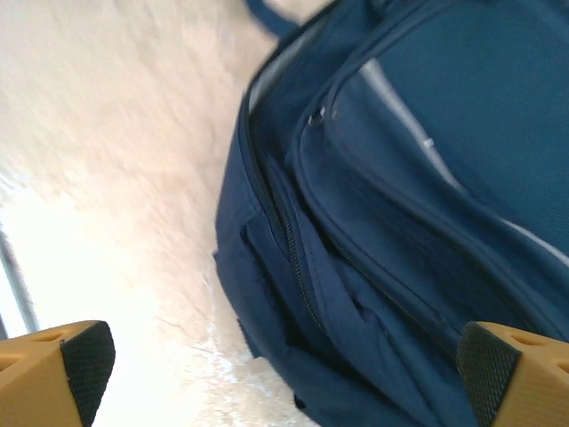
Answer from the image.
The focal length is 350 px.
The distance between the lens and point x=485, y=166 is 7.2 inches.
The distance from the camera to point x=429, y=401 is 6.4 inches.
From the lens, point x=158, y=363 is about 8.2 inches away.
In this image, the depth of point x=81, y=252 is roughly 8.5 inches.
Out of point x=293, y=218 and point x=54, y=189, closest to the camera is point x=293, y=218.
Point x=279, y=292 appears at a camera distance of 7.0 inches.
